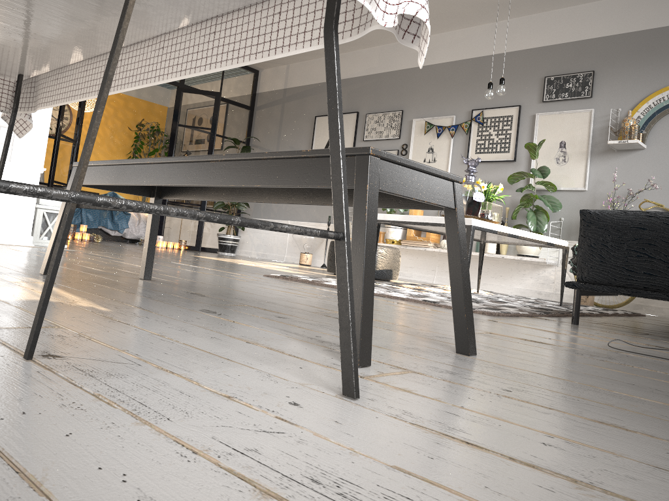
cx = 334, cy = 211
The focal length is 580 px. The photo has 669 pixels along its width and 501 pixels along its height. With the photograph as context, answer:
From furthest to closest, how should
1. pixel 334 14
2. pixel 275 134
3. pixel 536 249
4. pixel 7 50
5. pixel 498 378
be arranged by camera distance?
pixel 275 134, pixel 536 249, pixel 7 50, pixel 498 378, pixel 334 14

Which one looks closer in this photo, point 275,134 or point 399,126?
point 399,126

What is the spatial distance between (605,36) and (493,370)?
5340mm

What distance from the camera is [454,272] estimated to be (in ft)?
4.87

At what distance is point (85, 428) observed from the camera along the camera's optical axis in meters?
0.63

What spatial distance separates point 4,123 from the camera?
414cm

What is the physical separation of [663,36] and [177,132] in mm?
6065

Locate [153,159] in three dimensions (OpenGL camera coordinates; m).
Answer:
(-0.59, 0.17, -1.87)

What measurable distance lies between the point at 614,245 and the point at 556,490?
241 cm

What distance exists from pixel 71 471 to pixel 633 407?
3.20ft

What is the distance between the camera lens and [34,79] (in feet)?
7.18

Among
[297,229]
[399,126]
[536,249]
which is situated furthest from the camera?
[399,126]

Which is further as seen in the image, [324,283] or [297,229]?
[324,283]

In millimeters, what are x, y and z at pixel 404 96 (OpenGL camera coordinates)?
(881, 1434, -7248)

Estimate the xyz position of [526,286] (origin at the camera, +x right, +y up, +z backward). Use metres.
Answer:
(1.95, -0.76, -5.85)

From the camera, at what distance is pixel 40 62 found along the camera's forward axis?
1.95 metres

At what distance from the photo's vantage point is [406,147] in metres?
7.10

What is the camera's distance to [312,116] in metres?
8.35

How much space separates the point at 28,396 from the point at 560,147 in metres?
5.78

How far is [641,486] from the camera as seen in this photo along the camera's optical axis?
2.13 feet

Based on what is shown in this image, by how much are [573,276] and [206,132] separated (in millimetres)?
5371

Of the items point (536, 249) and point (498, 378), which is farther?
point (536, 249)

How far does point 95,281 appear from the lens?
2.26 metres
